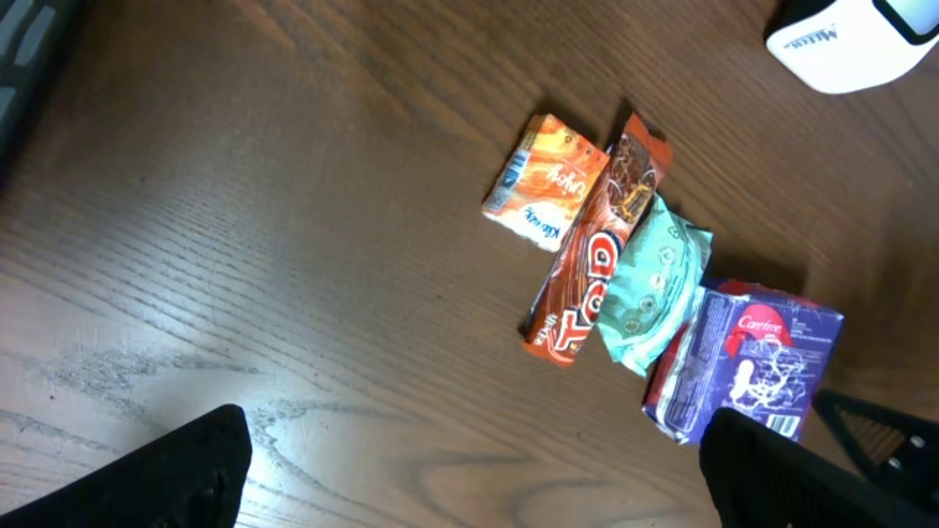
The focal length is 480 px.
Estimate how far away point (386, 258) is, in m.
0.307
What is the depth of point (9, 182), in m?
0.239
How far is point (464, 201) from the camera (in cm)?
31.3
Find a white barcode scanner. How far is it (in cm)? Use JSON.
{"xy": [848, 43], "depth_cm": 31.1}
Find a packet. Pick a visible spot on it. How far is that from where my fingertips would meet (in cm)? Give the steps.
Where the fingertips would meet: pixel (468, 434), depth ≈ 9.5 cm
Packet: pixel (555, 163), depth ≈ 29.4 cm
Forward = object depth - fingertip depth = 29.4 - 9.5 = 19.9 cm
Right of the fingertips ≈ 5.2 cm
Down from the fingertips ≈ -9.7 cm
Distance = √(forward² + right² + down²) = √(19.9² + 5.2² + (-9.7)²) = 22.7 cm
